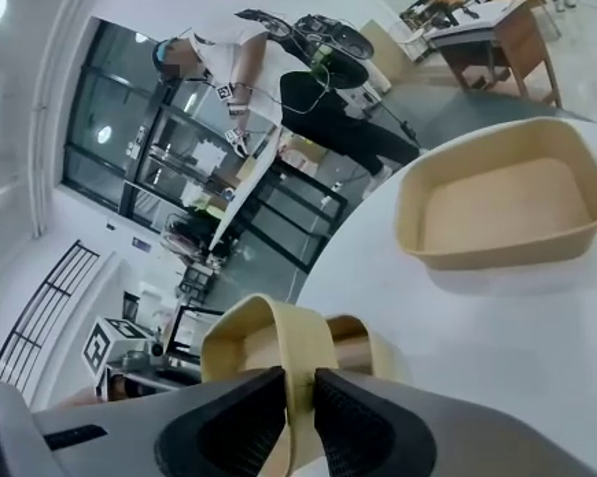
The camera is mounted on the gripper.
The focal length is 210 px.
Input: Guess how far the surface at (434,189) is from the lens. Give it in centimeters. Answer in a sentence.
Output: The distance between the lens and the surface at (434,189) is 20.5 centimeters.
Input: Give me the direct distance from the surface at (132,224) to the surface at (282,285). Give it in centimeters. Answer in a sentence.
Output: The actual distance between the surface at (132,224) and the surface at (282,285) is close to 398.6 centimeters.
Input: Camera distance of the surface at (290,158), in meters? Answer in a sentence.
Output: The estimated depth of the surface at (290,158) from the camera is 2.604 meters.
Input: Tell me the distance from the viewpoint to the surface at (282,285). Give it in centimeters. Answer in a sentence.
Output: The surface at (282,285) has a depth from the camera of 195.9 centimeters.
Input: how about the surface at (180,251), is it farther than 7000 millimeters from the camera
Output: no
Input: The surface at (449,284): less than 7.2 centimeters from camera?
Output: no
